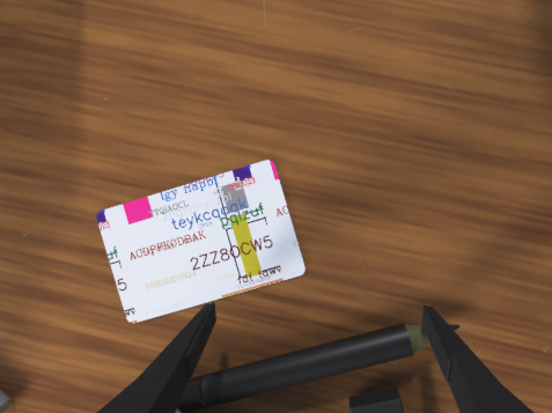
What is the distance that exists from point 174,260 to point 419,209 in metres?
0.113

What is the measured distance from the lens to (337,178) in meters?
0.174

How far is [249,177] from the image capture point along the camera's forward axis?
17.9 centimetres

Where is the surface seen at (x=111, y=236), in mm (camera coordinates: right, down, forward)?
(-75, 14, 188)

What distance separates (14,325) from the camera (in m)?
0.195

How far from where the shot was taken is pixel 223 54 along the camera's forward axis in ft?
0.598

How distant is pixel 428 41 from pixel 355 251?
0.098m

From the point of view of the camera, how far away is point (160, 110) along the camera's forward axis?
186 millimetres

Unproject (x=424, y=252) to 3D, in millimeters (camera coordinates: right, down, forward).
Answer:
(66, 21, 167)

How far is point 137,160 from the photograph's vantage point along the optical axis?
187 millimetres

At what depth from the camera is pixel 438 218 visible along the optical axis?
0.167 meters

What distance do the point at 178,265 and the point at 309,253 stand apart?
0.060m

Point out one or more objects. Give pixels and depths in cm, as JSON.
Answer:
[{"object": "marker", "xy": [303, 366], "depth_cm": 16.1}, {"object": "card", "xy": [200, 242], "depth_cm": 18.1}]

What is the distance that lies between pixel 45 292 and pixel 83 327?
0.081 feet

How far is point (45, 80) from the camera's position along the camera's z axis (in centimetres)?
19.4
